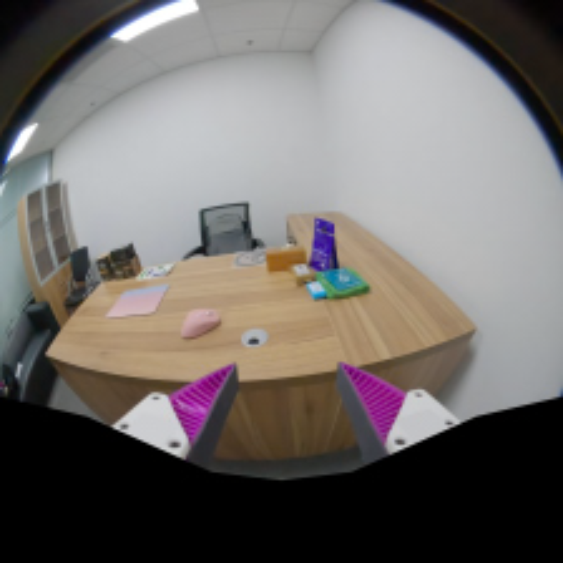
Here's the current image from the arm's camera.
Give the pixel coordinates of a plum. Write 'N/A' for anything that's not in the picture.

N/A

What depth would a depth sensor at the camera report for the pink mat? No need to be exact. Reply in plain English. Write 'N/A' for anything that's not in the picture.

74 cm.

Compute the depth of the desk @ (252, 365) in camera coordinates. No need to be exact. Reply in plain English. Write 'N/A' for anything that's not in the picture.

The camera is 46 cm from the desk @ (252, 365).

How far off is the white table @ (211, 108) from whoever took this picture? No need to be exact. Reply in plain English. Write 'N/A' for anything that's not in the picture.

N/A

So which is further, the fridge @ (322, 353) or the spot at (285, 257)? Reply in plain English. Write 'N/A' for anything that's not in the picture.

N/A

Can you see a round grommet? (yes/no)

Yes.

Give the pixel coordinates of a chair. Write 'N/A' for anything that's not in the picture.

(229, 227)

